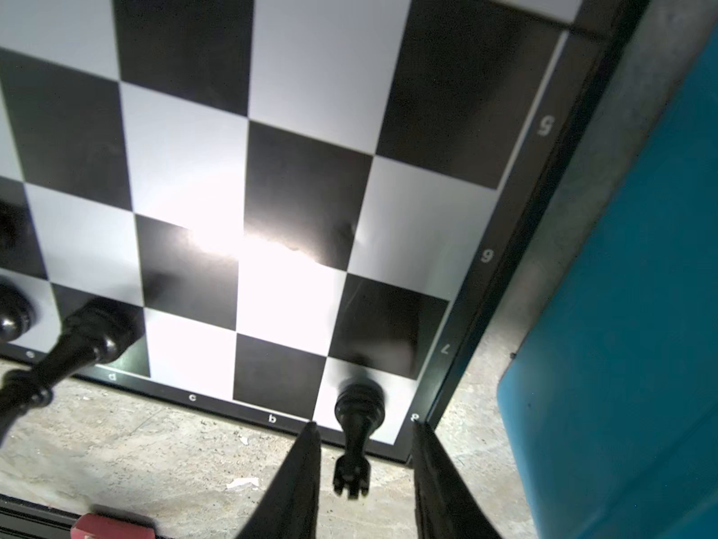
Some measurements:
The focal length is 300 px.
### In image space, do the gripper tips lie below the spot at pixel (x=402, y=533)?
no

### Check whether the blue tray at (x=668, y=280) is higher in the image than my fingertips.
yes

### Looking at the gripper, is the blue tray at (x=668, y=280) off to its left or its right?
right

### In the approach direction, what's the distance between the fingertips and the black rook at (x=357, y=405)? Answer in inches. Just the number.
0.4

